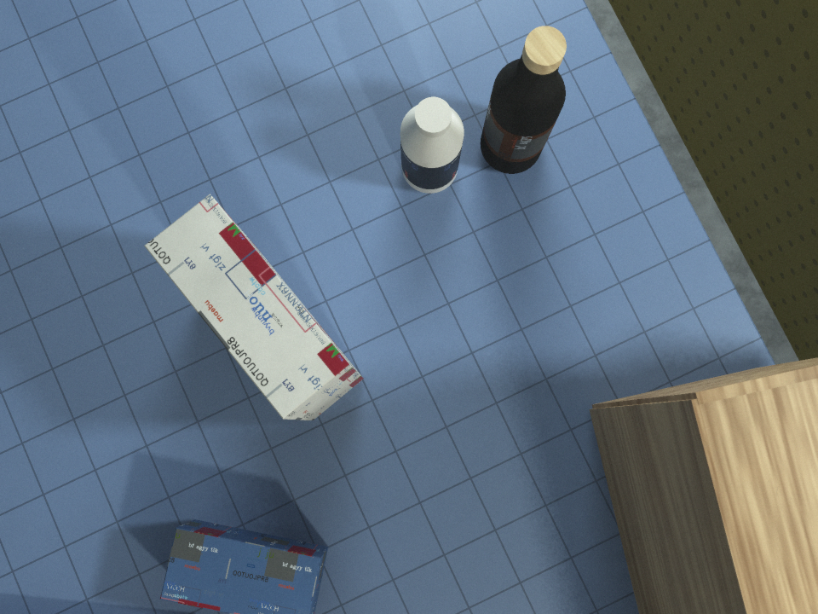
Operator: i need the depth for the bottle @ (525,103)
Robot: About 72.1 cm
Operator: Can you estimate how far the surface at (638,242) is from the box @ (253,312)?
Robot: About 39.9 cm
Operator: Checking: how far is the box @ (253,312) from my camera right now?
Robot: About 66.3 cm
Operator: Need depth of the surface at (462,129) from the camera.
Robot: About 78.0 cm
